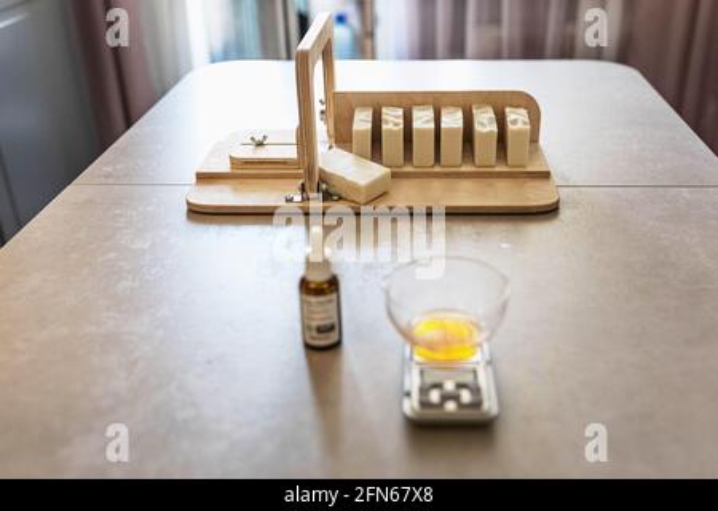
The distance between the lens and the digital kitchen scale at <450, 390> is 95.1 centimeters.
Measured from the camera, the farther of the point at <460, 285> and the wooden base board at <398, 197> is the wooden base board at <398, 197>.
The distance from the camera to the bottle cap at <318, 257> is 97.1 centimeters.
The point at <686, 400> and the point at <118, 211> differ in depth, and the closer of them is the point at <686, 400>.
The point at <268, 269> appears at a camera distance of 114.4 centimeters.
Straight-line distance, the digital kitchen scale at <450, 390> to the bottle cap at <318, 257>: 14.7 centimeters.
